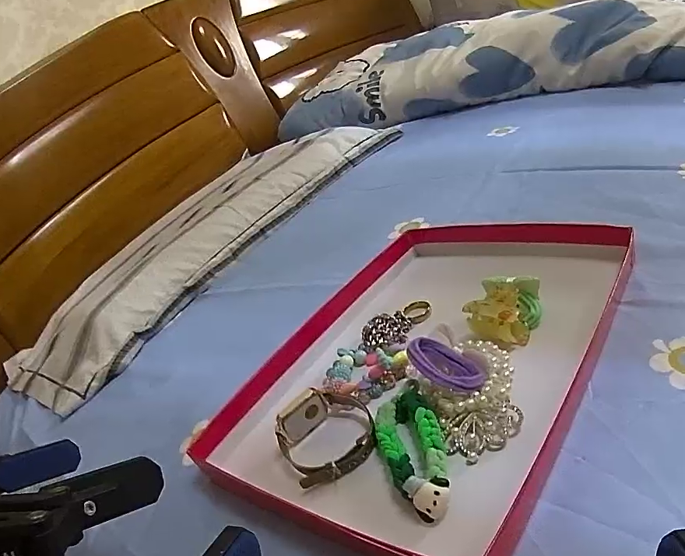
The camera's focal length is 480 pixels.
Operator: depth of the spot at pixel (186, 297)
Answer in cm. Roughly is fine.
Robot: approximately 64 cm
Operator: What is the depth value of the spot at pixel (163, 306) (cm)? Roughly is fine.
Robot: approximately 62 cm
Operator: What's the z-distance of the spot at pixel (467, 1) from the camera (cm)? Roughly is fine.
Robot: approximately 160 cm
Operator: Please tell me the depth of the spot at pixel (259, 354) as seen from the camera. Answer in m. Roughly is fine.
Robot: approximately 0.42 m
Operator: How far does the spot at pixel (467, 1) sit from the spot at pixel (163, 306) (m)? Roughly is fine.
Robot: approximately 1.62 m
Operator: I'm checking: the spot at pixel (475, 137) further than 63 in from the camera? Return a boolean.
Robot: false
